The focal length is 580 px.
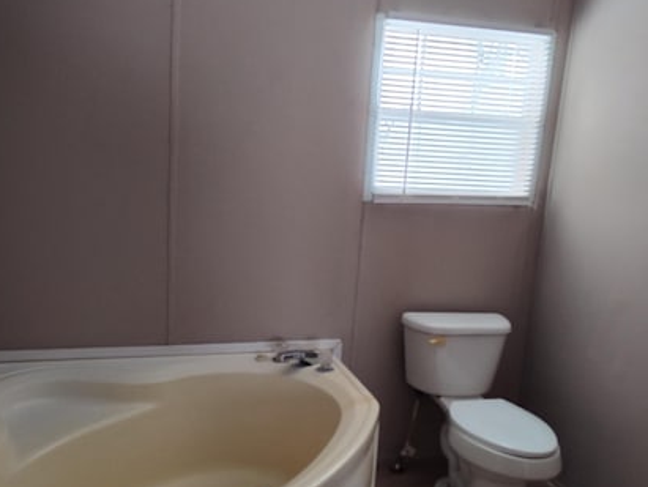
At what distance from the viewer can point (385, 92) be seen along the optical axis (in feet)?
8.02

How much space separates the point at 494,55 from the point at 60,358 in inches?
85.4

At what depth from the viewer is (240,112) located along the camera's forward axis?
226cm

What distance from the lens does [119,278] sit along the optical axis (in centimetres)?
219

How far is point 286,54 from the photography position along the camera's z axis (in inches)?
90.2

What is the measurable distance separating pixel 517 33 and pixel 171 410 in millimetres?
2112

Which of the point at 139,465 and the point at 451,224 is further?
the point at 451,224

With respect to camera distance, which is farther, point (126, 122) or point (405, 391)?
point (405, 391)

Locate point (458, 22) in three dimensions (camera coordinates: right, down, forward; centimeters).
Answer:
(55, -91, 247)

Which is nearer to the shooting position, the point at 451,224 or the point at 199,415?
the point at 199,415

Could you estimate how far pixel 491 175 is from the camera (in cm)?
264

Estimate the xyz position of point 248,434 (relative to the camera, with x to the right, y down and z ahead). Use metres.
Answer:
(-0.30, 0.75, 2.21)

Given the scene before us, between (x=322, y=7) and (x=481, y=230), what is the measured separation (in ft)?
3.87

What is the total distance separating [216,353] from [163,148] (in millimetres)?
840

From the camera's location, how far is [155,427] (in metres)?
2.05

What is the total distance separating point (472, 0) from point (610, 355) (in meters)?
1.55

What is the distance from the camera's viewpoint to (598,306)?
2389 millimetres

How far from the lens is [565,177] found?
2623mm

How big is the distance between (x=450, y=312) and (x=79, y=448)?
1.63 m

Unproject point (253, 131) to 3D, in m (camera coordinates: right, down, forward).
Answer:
(-0.28, -0.43, 2.29)

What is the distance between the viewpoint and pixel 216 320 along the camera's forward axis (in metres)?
2.33
